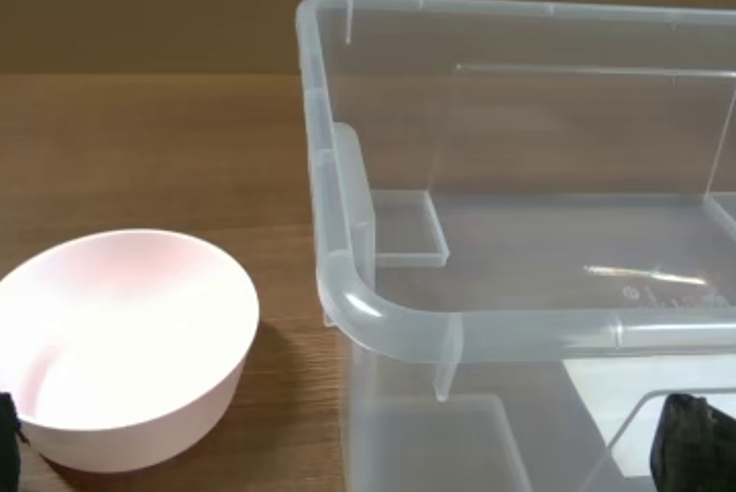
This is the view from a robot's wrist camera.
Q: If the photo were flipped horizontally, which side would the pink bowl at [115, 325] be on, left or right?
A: right
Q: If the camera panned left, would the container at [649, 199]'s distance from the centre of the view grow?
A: yes
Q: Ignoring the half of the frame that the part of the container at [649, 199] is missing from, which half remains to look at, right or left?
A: right
